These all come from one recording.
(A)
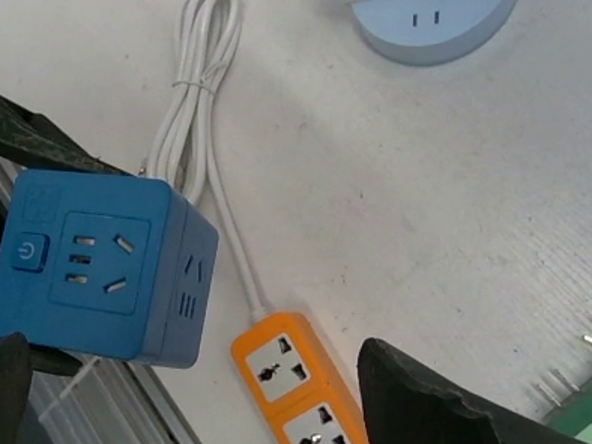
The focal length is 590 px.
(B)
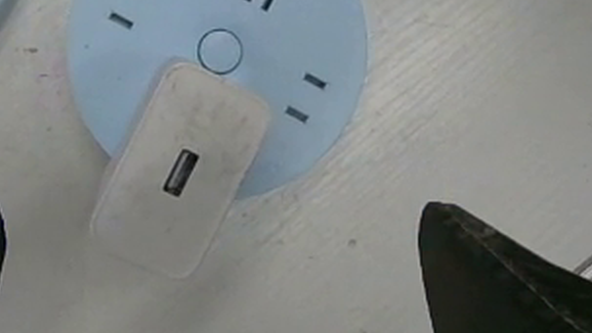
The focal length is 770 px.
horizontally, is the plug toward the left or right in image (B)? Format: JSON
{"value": "left"}

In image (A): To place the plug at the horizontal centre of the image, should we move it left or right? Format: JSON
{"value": "right"}

